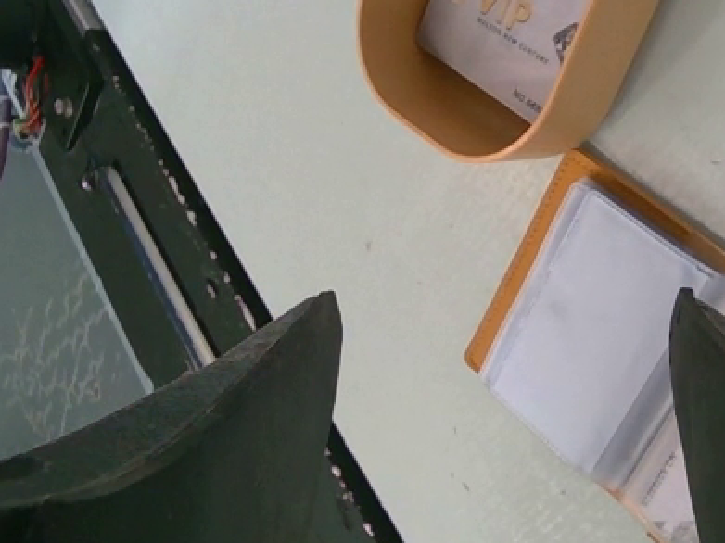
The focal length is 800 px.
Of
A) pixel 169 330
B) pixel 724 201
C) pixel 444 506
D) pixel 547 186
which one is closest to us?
pixel 724 201

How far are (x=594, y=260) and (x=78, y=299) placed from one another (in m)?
0.452

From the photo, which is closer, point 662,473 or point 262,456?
point 262,456

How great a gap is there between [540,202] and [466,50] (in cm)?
6.6

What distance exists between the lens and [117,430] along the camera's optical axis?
0.093m

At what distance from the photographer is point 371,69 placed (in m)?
0.308

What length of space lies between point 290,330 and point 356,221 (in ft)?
0.867

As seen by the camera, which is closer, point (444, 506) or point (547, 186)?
point (547, 186)

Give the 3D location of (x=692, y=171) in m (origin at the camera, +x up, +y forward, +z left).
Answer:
(0.033, 0.253, -0.110)

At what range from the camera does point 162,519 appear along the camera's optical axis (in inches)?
3.10

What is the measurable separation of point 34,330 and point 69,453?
651 mm

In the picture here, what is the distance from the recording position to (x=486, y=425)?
339 mm

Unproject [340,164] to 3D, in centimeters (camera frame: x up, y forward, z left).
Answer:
(5.2, 39.2, 0.9)

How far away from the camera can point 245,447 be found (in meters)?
0.100

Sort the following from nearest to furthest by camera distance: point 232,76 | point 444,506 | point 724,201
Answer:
point 724,201 → point 444,506 → point 232,76

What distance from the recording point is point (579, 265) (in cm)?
27.6

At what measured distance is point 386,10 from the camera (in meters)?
0.309

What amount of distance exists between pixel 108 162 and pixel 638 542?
428mm

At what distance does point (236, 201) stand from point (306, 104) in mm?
83

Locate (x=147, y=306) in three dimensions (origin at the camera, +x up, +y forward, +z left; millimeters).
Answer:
(-21, 544, 133)

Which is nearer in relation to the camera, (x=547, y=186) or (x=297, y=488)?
(x=297, y=488)

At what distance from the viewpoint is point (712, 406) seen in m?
0.112

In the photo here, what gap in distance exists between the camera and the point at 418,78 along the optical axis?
318 mm
